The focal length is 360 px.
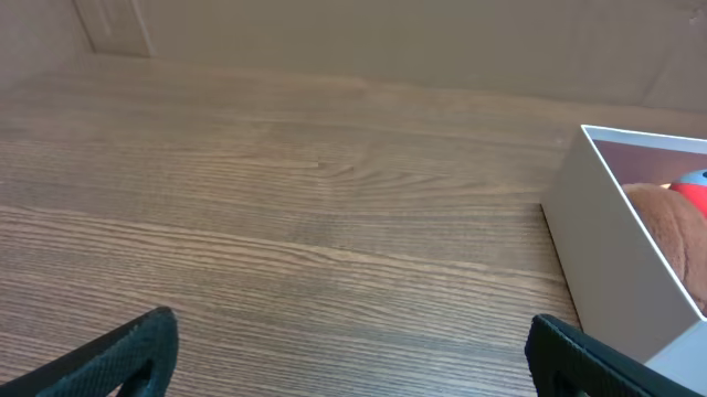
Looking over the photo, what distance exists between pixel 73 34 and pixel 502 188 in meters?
0.710

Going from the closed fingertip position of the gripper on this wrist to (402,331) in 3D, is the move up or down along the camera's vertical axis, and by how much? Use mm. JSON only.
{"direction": "down", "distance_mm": 60}

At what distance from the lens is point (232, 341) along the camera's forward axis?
0.795 feet

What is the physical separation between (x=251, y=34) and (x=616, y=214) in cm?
54.7

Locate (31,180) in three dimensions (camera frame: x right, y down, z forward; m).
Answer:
(-0.326, -0.020, 0.357)

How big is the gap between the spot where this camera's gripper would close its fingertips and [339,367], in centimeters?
15.8

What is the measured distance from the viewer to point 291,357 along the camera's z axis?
0.236 meters

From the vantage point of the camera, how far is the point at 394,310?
0.267m

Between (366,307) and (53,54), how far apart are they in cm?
65.0

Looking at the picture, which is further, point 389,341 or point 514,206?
point 514,206

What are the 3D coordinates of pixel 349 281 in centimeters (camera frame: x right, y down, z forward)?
(-0.5, 6.5, 28.5)

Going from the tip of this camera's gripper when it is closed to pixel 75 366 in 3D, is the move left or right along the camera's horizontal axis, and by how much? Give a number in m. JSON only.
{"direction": "left", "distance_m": 0.048}

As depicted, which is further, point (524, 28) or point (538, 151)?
point (524, 28)

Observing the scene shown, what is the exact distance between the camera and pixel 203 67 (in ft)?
1.934

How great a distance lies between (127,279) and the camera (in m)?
0.275

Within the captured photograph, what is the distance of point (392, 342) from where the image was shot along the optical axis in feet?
0.815

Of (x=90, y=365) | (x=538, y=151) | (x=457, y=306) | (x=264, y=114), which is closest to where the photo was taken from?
(x=90, y=365)

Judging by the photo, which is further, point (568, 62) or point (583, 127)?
point (568, 62)

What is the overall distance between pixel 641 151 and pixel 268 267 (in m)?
0.338

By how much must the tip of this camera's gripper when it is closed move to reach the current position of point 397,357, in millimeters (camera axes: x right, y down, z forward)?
(29, 72, 144)

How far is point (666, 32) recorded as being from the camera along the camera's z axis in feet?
1.629

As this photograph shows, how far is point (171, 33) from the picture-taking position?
58.1 cm

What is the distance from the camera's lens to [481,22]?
518 millimetres

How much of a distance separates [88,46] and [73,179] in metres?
0.393

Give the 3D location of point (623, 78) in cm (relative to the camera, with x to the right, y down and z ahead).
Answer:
(41.0, -18.5, 54.2)

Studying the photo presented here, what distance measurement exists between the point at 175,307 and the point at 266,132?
0.249 metres

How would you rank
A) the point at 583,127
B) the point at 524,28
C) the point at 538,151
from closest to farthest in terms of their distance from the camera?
the point at 583,127, the point at 538,151, the point at 524,28
